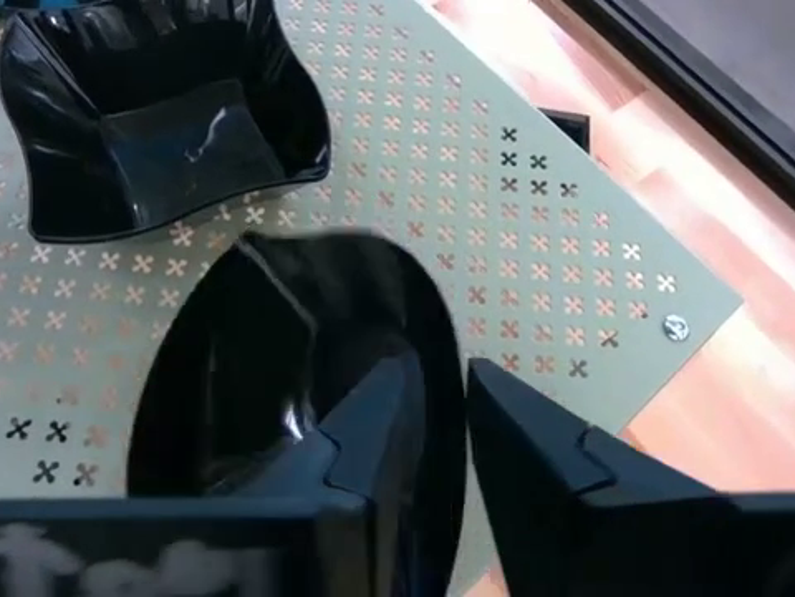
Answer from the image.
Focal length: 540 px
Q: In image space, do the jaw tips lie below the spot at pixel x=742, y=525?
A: No.
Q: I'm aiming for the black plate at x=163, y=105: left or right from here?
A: Left, judging by the image.
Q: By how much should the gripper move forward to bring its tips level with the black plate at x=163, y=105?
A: 11.5 centimeters more.
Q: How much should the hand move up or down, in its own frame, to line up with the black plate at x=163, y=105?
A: Go 5.2 centimeters up.
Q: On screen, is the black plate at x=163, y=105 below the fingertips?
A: No.
